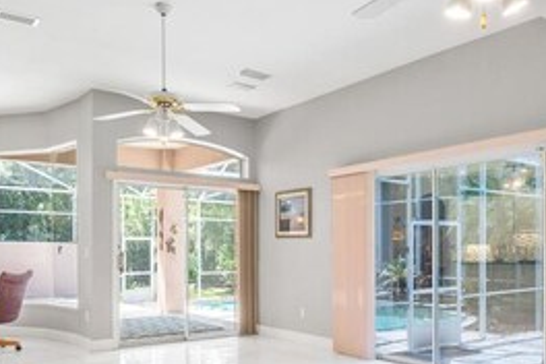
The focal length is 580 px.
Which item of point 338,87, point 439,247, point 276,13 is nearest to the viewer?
point 276,13

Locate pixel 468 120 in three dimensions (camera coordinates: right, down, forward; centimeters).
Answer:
(184, -55, 531)

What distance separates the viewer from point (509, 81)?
4.96 metres

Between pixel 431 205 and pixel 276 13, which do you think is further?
pixel 431 205

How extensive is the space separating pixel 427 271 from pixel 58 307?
4.99 meters

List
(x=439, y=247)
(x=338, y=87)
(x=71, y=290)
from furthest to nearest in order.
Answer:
1. (x=71, y=290)
2. (x=338, y=87)
3. (x=439, y=247)

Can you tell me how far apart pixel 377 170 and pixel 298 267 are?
1.93 metres

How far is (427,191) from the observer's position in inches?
235

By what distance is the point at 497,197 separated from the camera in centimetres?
566

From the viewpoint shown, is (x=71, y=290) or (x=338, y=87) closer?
(x=338, y=87)

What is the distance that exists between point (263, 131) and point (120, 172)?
6.82 feet

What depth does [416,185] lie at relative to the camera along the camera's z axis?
6.09 meters

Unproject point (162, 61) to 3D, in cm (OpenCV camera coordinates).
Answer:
(-104, -114, 600)

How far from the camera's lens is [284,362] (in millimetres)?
6037

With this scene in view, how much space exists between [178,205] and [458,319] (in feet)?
14.7

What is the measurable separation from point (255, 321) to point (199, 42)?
163 inches

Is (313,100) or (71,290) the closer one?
(313,100)

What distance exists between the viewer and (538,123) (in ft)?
15.3

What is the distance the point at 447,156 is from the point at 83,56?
3.65m

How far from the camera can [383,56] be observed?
5.83 metres

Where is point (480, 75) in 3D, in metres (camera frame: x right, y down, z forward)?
(1.92, -0.96, 5.24)

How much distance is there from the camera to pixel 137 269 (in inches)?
371

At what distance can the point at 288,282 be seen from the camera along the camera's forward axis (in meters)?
7.61
